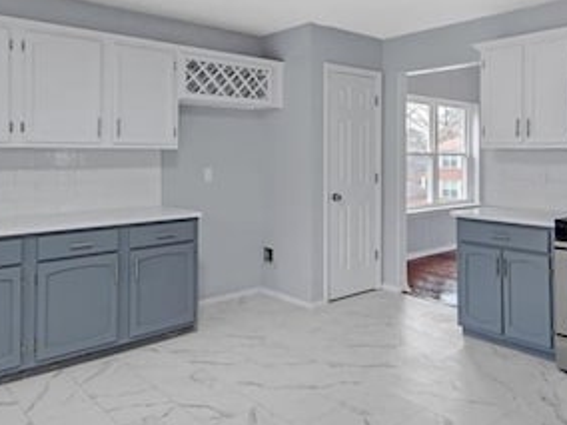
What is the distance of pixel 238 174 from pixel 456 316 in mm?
2161

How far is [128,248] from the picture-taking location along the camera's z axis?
12.2ft

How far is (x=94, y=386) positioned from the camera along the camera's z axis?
3305 mm

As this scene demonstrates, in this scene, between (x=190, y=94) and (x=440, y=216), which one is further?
(x=440, y=216)

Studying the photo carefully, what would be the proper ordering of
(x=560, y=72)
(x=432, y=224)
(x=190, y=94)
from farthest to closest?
(x=432, y=224) > (x=190, y=94) > (x=560, y=72)

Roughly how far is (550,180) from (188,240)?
2.62 meters

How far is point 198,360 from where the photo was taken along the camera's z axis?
3629 mm

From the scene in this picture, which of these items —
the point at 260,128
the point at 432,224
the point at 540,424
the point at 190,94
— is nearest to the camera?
the point at 540,424

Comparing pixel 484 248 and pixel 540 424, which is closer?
pixel 540 424

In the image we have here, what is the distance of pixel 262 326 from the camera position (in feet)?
13.9

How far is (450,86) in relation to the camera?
21.8 ft

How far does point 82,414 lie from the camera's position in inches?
117

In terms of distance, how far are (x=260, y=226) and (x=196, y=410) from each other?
91.9 inches

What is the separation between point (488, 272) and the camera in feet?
12.3

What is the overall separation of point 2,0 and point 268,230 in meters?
2.72

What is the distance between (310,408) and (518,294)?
1.57 meters

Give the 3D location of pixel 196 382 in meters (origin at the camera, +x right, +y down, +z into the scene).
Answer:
(-0.47, 0.93, 3.31)

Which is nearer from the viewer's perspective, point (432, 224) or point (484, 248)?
point (484, 248)

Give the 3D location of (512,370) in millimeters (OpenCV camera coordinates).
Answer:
(1378, 929, 3372)

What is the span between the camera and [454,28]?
4.41 meters

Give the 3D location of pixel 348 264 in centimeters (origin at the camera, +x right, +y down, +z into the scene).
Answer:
(59, 43, 493)

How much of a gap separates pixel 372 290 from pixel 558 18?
277 centimetres

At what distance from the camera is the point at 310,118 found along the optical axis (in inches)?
179
